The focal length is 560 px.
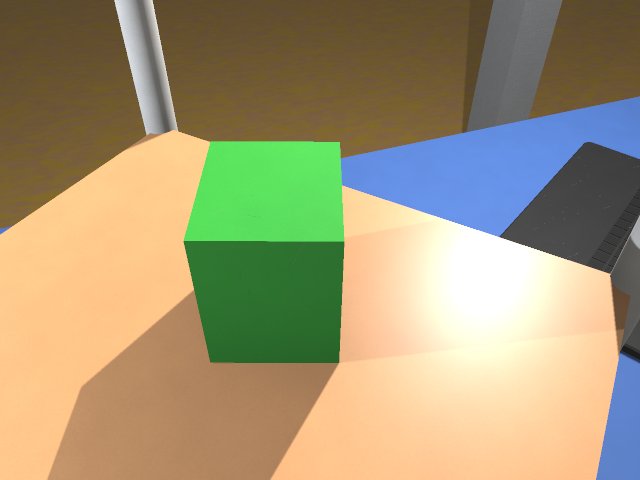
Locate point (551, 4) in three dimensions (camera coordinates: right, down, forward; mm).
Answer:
(621, -632, 1490)

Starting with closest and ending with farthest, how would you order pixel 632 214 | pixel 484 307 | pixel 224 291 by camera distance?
pixel 224 291 < pixel 484 307 < pixel 632 214

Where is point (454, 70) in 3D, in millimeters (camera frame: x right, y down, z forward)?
(602, -759, 2487)

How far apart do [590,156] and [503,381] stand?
715 mm

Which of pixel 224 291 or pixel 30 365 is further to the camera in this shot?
pixel 30 365

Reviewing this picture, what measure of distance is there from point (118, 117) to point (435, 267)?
2.159 metres

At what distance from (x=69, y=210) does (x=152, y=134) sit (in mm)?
76

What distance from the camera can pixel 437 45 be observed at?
105.77 inches

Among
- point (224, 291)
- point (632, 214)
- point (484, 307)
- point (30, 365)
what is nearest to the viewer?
point (224, 291)

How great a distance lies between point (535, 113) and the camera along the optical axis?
220.6 cm

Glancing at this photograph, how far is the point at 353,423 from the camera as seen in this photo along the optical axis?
193mm

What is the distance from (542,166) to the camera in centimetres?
81.7

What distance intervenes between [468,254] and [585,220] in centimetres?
52.8

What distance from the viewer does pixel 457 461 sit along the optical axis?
0.600 feet

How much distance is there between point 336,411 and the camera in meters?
0.196

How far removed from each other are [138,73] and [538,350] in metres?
0.247

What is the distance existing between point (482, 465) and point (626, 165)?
2.463 ft

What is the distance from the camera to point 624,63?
2.544m

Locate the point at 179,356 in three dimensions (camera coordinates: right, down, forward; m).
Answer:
(-0.054, 0.045, 0.213)

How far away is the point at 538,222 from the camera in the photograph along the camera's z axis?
705 mm

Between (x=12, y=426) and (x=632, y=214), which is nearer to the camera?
(x=12, y=426)

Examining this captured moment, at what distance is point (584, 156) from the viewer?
815 millimetres
